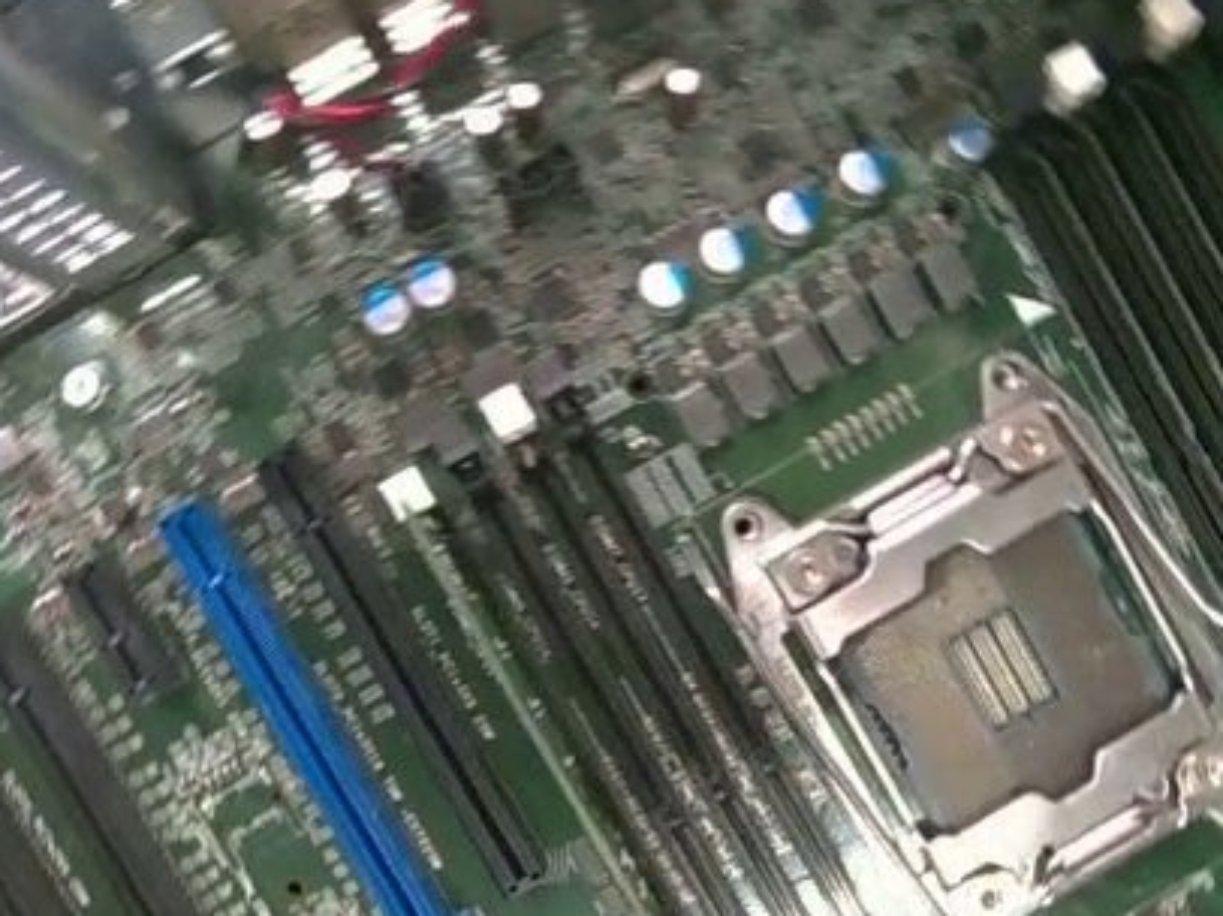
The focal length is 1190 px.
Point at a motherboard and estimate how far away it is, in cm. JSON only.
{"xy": [745, 435], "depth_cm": 22.2}
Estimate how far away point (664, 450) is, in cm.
22.2
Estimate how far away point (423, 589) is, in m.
0.221
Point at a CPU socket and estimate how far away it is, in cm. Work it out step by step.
Position in the image: (992, 646)
Edge pixels: (890, 479), (1132, 853)
Apparent size = sqrt((1132 - 890)^2 + (853 - 479)^2) = 445 px
Actual size ≈ 8.4 cm
Depth = focal length * actual size / apparent size = 1190 * 8.4 / 445 = 22.5 cm
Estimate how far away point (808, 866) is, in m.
0.222
